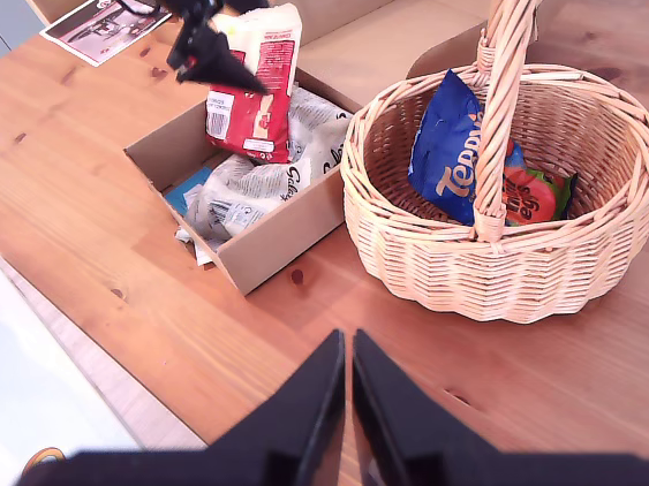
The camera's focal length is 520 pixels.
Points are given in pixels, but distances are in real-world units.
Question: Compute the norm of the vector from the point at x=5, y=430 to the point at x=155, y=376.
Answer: Best guess: 129 millimeters.

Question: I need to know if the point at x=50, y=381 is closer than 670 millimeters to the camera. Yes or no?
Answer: yes

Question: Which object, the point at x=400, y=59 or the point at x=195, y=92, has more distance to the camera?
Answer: The point at x=195, y=92 is the farther one.

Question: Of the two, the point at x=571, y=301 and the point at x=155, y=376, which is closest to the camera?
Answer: The point at x=571, y=301 sits closer.

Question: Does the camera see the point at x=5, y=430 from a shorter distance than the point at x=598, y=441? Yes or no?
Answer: no

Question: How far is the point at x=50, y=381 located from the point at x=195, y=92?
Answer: approx 407 millimeters

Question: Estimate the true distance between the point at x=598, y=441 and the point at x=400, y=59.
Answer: About 399 millimeters.

